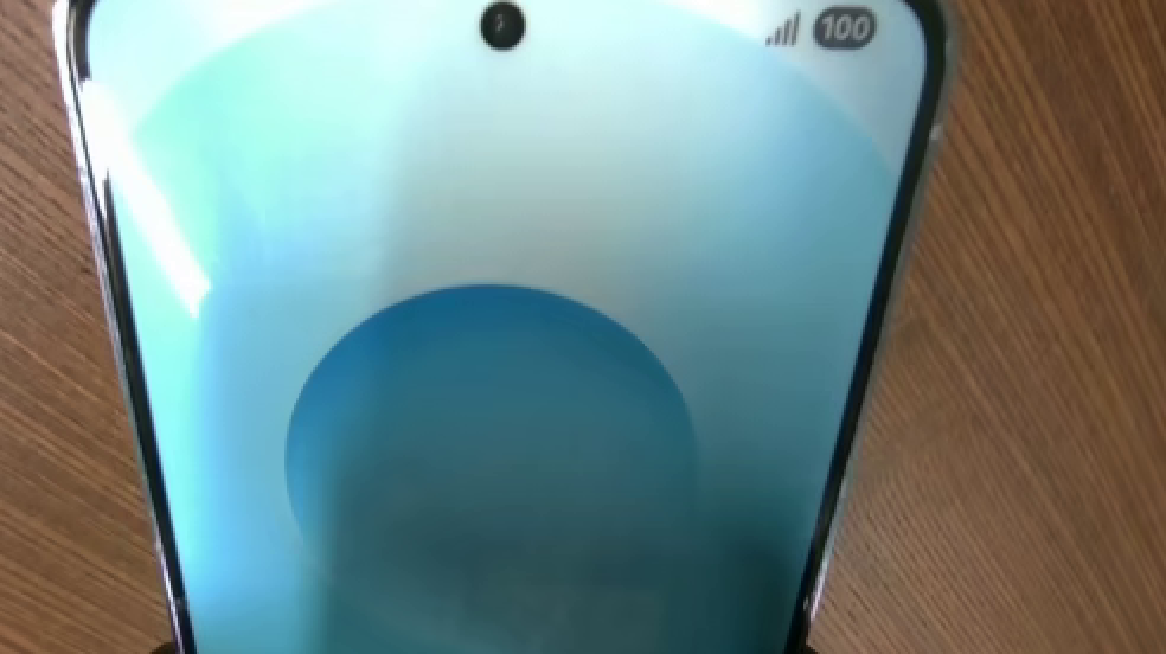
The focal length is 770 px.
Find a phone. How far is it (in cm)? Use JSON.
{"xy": [501, 219], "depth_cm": 6.6}
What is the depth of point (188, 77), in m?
0.06
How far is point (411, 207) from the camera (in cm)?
6.6
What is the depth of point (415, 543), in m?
0.08
